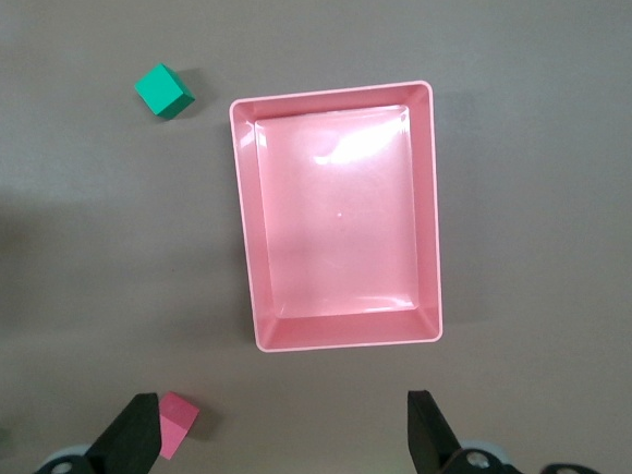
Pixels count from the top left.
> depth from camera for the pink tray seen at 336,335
22.6in or so.
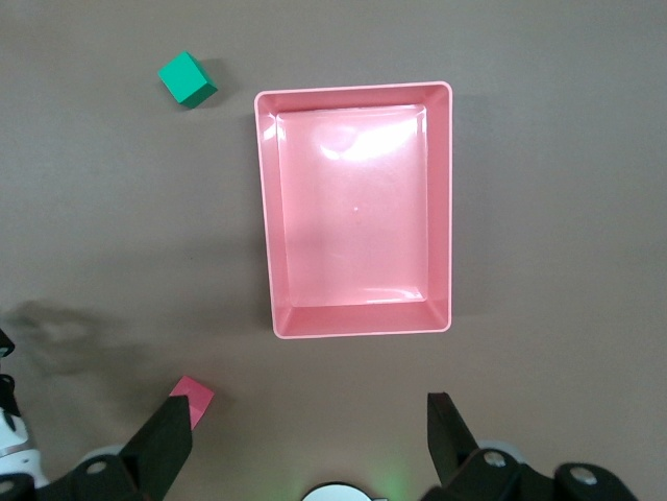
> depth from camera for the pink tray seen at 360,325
22.5in or so.
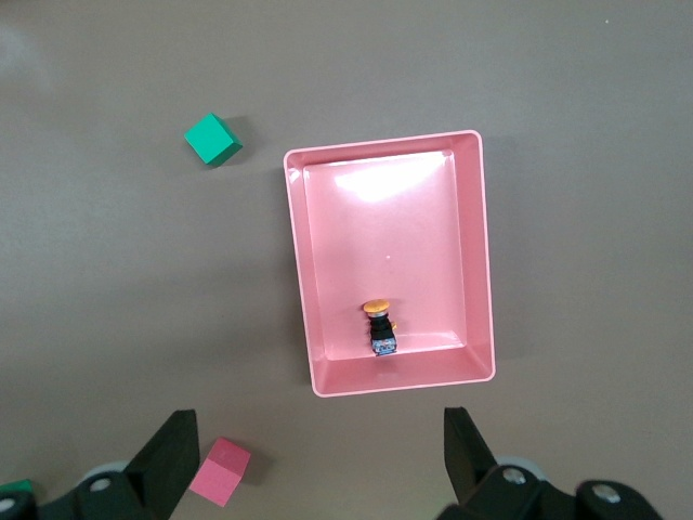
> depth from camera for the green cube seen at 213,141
22.0in or so.
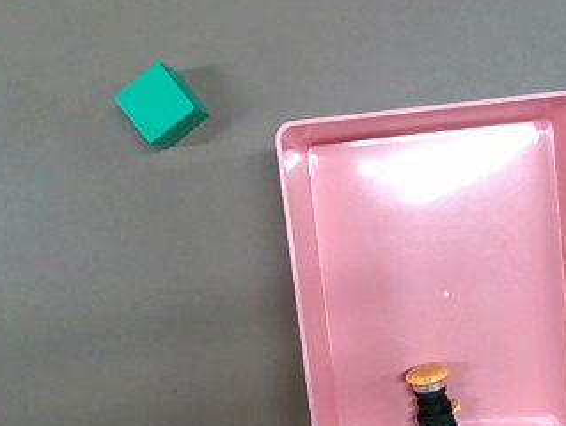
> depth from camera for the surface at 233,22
24.9in or so.
